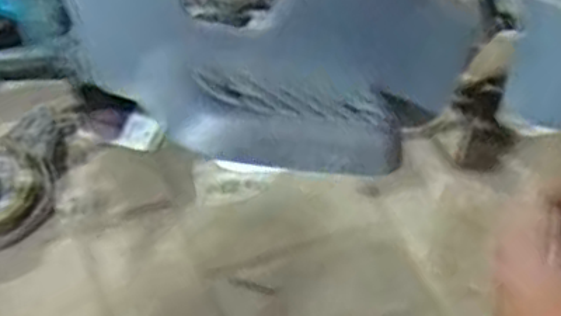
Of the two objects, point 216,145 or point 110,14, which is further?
point 110,14

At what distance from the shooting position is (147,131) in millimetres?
970

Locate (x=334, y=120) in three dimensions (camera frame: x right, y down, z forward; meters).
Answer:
(0.034, -0.024, 0.551)

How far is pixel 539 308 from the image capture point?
242 millimetres

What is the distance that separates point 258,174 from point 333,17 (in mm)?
138

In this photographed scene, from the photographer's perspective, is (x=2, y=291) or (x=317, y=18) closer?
(x=317, y=18)

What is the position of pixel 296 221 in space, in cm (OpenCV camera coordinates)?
(1.7, 6.4, 90.0)

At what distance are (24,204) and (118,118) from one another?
158mm

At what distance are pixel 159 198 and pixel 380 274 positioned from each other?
239 millimetres

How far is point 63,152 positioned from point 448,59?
456mm

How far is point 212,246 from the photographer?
0.883 meters

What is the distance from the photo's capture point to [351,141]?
1.802 feet

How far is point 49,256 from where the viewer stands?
869mm

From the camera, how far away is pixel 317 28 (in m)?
0.602

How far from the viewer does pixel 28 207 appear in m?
0.863

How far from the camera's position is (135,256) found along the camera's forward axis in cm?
87.4

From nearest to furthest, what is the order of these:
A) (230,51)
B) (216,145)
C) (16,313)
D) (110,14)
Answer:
(216,145)
(230,51)
(110,14)
(16,313)

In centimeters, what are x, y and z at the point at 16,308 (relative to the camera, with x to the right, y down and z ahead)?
(-24.5, 13.8, 83.1)

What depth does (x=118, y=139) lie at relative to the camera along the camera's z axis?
3.147 feet

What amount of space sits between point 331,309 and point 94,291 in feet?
0.742

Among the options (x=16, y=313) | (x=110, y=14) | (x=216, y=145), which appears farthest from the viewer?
(x=16, y=313)

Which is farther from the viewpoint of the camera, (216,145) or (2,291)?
(2,291)

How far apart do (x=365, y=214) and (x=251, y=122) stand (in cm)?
41.3
